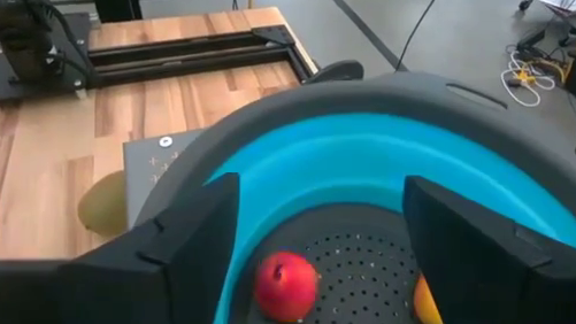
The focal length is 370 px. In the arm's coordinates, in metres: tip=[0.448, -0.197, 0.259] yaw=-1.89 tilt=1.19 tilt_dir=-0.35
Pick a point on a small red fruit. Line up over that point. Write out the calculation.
Small red fruit: at (286, 285)
Where the gripper would land: (299, 320)
Offset right in the image ~ -0.007 m
Offset up in the image ~ 0.012 m
Image right, in the arm's axes = (cos(yaw), sin(yaw)) = (cos(-1.89), sin(-1.89)) = (-0.314, -0.949)
Image up, in the arm's axes = (-sin(yaw), cos(yaw)) = (0.949, -0.314)
Move = offset right * image right + offset up * image up = -0.007 * (-0.314, -0.949) + 0.012 * (0.949, -0.314) = (0.014, 0.003) m
New position = tip + move = (0.448, -0.197) + (0.014, 0.003) = (0.462, -0.194) m
Distance to move = sqrt(0.014**2 + 0.003**2) = 0.014 m
Lined up before the move (within 0.02 m)? 0.014 < 0.02, so yes
